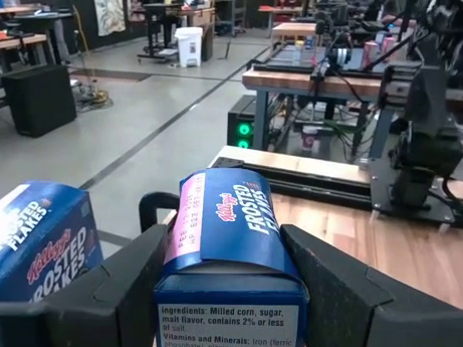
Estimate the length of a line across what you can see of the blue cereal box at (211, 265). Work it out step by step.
Actual size ~ 3.4 cm
Edges: (165, 265), (293, 265)
Apparent size = 293 - 165 = 128 px
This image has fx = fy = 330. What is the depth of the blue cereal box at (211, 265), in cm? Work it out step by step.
Distance = focal length * actual size / apparent size = 330 * 3.4 / 128 = 8.8 cm
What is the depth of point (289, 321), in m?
0.084
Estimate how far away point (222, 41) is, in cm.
714.6
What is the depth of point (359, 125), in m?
2.651
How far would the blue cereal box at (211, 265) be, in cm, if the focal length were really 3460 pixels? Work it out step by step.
Distance = focal length * actual size / apparent size = 3460 * 3.4 / 128 = 91.9 cm
